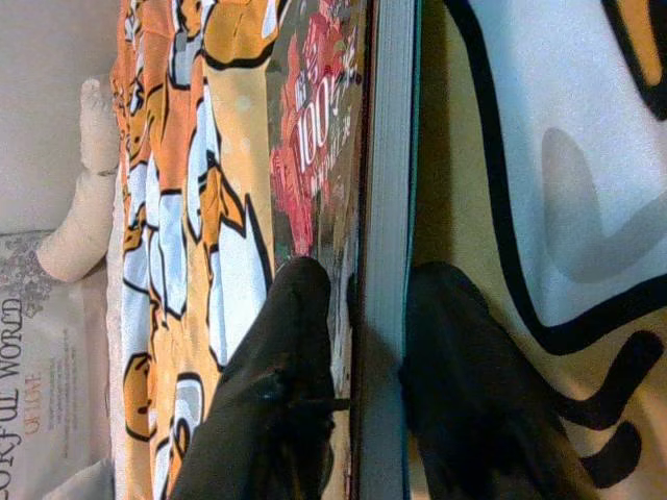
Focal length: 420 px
Let me know whether pixel (183, 358) is farther from the camera than 20 inches. (Y/N)
N
Depth of pixel (584, 459) from the viewer? Measure in inches.
about 3.1 inches
Find the distance between pixel (573, 346) and pixel (607, 427). Measure in inches.
about 0.6 inches
Let me know the depth of pixel (573, 346). Measure in inches.
about 3.1 inches
